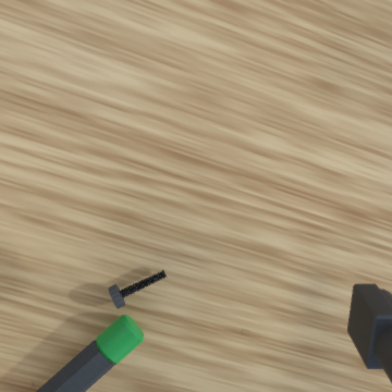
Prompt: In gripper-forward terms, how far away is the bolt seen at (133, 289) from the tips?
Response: 3.3 cm

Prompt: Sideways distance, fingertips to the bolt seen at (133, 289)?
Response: left 0.4 cm

